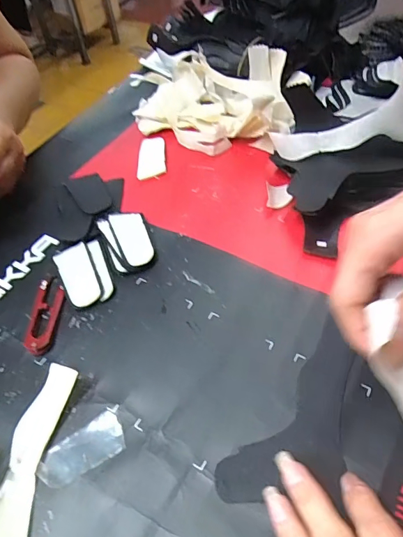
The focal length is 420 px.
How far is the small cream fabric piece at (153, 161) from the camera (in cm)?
46.4
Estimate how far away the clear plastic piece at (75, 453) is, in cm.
26.5
